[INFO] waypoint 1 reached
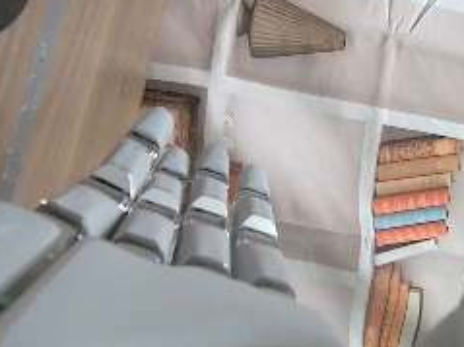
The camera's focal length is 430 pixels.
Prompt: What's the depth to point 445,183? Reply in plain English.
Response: 52.5 cm from the camera.

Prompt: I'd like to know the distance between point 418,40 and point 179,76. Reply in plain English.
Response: Approximately 29.9 cm.

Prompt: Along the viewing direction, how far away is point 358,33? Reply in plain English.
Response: Roughly 52.0 cm.

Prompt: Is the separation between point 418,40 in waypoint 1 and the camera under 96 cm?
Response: yes

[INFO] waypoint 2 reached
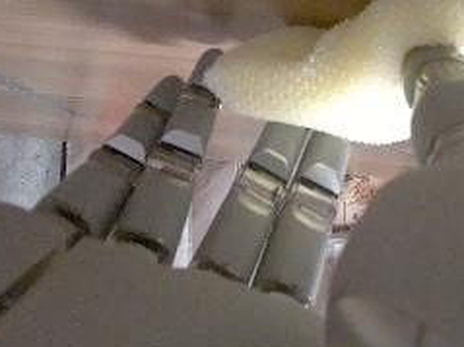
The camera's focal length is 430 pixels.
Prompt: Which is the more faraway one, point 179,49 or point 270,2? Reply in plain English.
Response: I think point 179,49.

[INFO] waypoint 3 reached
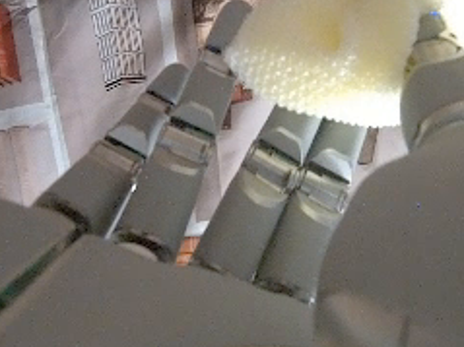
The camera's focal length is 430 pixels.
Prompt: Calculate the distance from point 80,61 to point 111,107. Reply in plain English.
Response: The distance is about 7.1 cm.

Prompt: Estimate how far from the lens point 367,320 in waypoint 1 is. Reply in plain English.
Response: Roughly 52.0 cm from the viewpoint.

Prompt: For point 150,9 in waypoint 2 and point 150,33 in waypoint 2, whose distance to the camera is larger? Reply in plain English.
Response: Point 150,33 in waypoint 2 is the farther one.

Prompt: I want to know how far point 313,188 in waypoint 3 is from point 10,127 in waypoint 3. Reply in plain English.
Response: Looks like 61.0 cm.

